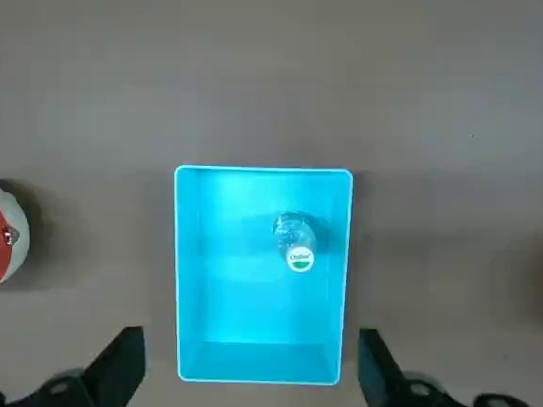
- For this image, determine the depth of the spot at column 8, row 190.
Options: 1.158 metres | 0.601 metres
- 0.601 metres
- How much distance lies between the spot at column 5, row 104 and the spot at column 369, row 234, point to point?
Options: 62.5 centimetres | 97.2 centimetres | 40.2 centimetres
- 62.5 centimetres
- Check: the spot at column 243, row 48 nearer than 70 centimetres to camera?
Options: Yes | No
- Yes
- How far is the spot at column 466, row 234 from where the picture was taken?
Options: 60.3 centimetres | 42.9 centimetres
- 60.3 centimetres
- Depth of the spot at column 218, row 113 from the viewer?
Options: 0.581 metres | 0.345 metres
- 0.581 metres
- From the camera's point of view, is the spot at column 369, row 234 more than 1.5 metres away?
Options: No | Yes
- No
